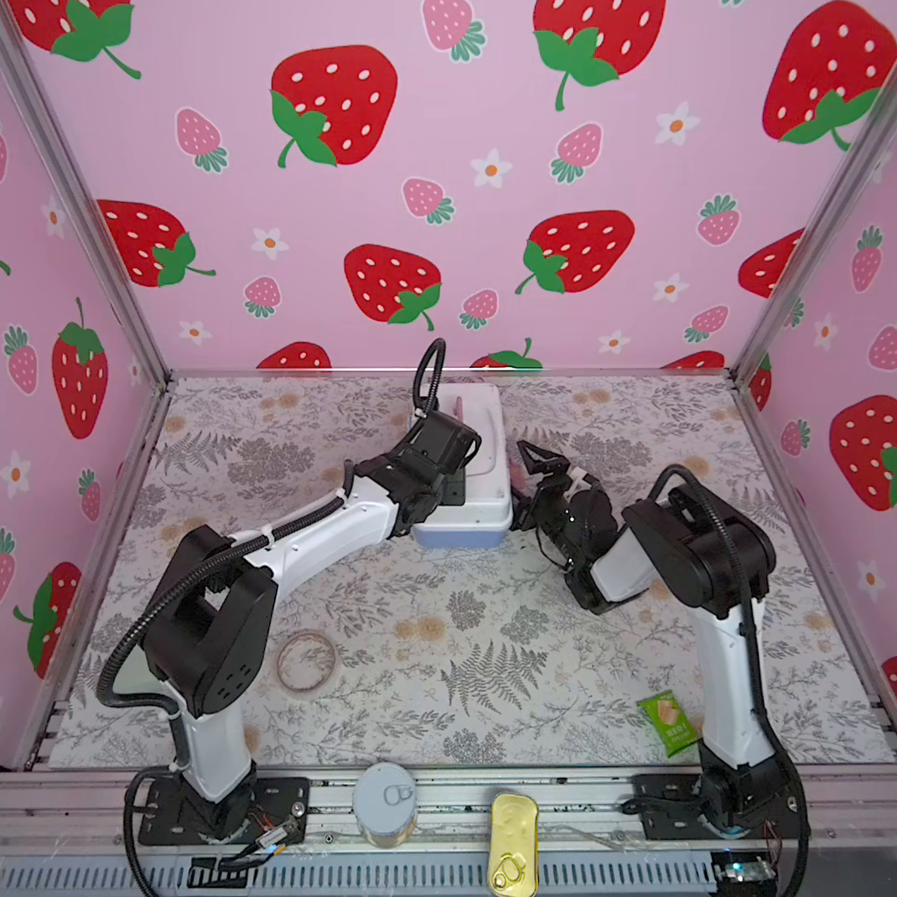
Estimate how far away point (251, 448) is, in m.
1.126
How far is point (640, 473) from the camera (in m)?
1.089
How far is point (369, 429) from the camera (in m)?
1.153
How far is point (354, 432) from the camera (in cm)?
114.8
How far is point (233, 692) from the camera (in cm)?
51.2
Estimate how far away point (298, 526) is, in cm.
54.9
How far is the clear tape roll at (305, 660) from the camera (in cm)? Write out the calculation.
Edges: (305, 629), (305, 691)
Real size ~ 8.3 cm
Apparent size = 691 - 629 = 62 px
Focal length ~ 610 px
Depth = focal length * real size / apparent size = 610 * 8.3 / 62 = 81.7 cm
